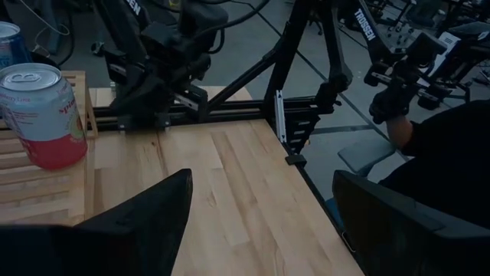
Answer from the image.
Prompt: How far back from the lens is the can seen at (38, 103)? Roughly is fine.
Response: 26 cm

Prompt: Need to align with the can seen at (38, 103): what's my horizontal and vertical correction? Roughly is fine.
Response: 23 cm to the left, 0 cm up

